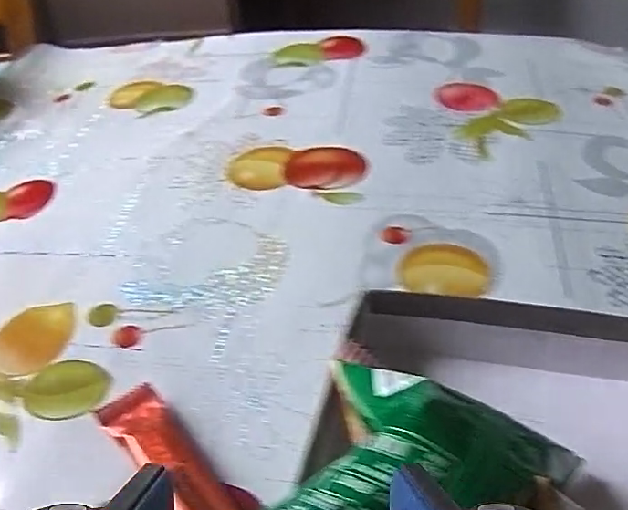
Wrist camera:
1. The surface at (86, 76) is how far from the camera?
Options: 666 mm | 304 mm | 205 mm | 450 mm
666 mm
2. Of the surface at (491, 399) and the surface at (478, 99), which one is farther from the camera?
Options: the surface at (491, 399) | the surface at (478, 99)
the surface at (478, 99)
3. How far does the camera sit from the surface at (9, 244)?
Options: 264 mm | 450 mm | 768 mm
450 mm
4. Tell me the distance between the camera and the surface at (422, 2).
Options: 642 mm | 140 mm | 1376 mm | 299 mm
1376 mm
5. what depth is the surface at (433, 241) at
Options: 418 mm | 260 mm
418 mm
